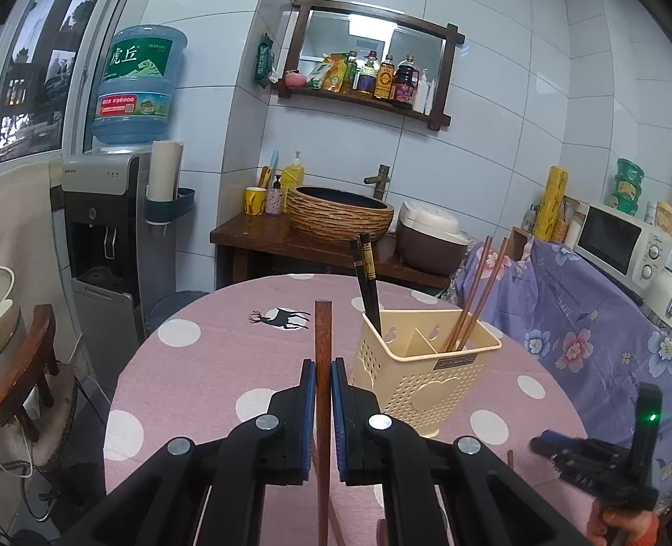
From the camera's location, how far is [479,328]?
0.289m

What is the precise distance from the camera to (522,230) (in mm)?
1207

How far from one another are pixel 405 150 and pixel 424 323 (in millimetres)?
1074

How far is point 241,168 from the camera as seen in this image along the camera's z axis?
1.001 metres

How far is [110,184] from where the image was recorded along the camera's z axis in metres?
0.556

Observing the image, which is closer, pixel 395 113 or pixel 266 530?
pixel 266 530

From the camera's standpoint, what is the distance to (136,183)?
59.7 cm

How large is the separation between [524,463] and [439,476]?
1.256 ft

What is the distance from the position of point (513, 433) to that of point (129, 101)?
43.96 inches

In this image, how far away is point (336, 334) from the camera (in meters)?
0.486

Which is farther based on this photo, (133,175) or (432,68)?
(432,68)

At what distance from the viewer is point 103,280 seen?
0.702 m

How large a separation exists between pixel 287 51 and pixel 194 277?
41.38 inches

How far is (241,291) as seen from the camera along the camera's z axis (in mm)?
549

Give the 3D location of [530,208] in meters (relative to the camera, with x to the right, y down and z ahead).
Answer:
(1.006, -0.353, 1.208)

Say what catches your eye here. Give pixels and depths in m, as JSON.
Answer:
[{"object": "brown chopstick", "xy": [323, 355], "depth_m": 0.109}, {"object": "table", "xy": [211, 355], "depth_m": 0.369}]

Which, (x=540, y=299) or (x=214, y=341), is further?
(x=540, y=299)

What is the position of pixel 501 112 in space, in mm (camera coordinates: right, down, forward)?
(796, -783, 1047)
